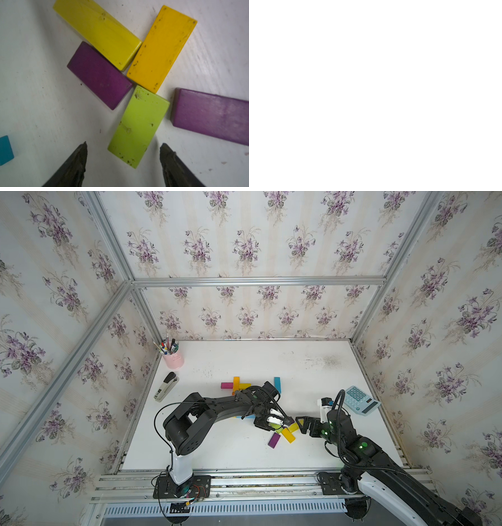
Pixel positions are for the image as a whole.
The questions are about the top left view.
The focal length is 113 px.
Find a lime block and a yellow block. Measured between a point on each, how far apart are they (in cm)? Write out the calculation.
Lime block: pixel (138, 125), depth ≈ 9.7 cm
Yellow block: pixel (97, 27), depth ≈ 9.9 cm
Difference in the image plane ≈ 8.7 cm
Depth difference = 9.9 - 9.7 = 0.2 cm
Straight-line distance = √(difference in the image plane² + depth difference²) = √(8.7² + 0.2²) = 8.7 cm
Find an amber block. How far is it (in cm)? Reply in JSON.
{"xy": [161, 48], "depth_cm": 8.9}
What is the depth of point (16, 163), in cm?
14.5
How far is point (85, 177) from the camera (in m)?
0.124
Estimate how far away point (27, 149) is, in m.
0.140
